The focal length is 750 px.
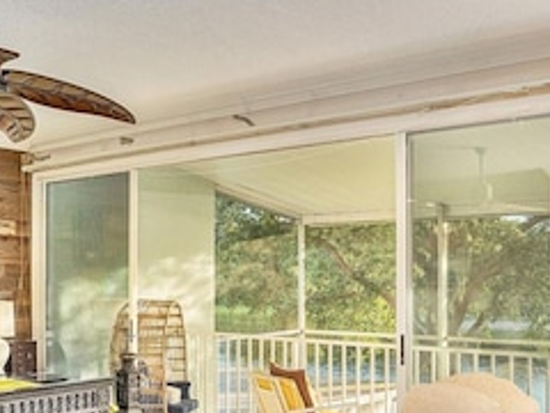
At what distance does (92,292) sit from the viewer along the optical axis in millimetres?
6201

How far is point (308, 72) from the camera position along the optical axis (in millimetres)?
4479

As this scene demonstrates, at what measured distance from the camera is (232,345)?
6.95 meters

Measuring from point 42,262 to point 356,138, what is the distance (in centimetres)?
321

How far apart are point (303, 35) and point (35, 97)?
1486 millimetres

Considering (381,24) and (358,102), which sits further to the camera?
(358,102)

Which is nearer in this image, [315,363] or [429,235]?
[429,235]

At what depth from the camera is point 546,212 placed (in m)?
3.86

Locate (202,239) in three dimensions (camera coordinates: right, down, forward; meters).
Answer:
(-0.70, 0.33, 7.13)

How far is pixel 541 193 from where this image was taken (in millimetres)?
3883

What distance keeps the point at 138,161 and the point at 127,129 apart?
0.26 meters

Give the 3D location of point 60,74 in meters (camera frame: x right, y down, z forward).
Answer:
(-1.25, -0.75, 4.39)

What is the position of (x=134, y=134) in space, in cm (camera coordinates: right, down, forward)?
(-107, -53, 569)

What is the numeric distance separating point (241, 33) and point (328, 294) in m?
3.32

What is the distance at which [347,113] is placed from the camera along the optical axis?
15.0ft

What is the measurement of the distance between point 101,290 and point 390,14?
3.59 m

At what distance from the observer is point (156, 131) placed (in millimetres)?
5568

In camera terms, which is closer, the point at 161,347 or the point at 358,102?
the point at 358,102

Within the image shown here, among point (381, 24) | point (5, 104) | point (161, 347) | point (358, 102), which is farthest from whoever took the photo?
point (161, 347)

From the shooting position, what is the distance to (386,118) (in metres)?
4.44

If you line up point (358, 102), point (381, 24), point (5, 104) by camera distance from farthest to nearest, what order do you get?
point (358, 102)
point (381, 24)
point (5, 104)

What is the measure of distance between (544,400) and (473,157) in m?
1.33

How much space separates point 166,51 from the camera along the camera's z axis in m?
4.05
